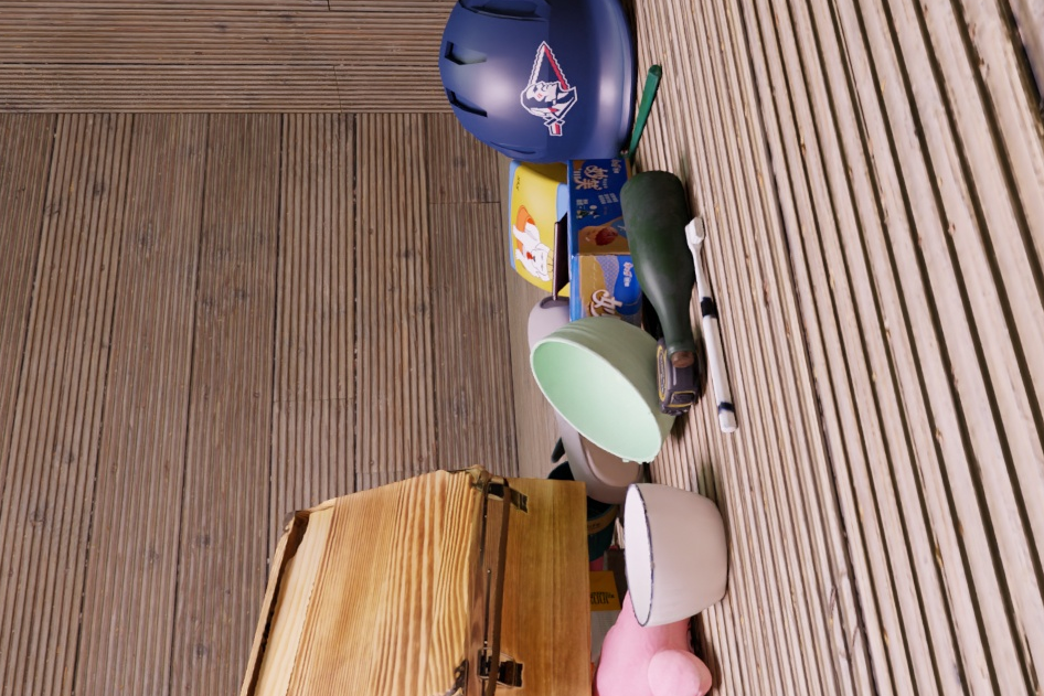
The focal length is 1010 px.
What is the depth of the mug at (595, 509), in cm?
117.4
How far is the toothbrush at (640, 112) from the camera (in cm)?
102.9
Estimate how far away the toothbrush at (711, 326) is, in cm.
78.1
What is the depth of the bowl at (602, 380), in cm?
93.2
